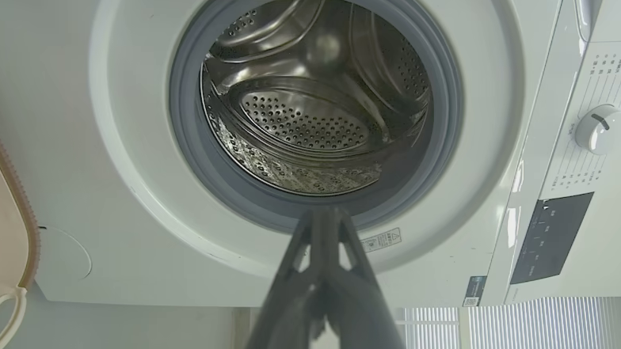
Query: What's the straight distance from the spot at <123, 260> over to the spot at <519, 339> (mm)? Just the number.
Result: 2210
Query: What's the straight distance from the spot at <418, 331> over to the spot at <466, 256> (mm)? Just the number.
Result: 1746
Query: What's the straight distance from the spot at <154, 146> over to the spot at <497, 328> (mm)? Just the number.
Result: 2201
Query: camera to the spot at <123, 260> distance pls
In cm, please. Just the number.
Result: 58.7
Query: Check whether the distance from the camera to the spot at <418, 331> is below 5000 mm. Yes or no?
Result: Yes.
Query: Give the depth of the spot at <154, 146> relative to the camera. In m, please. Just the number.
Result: 0.502
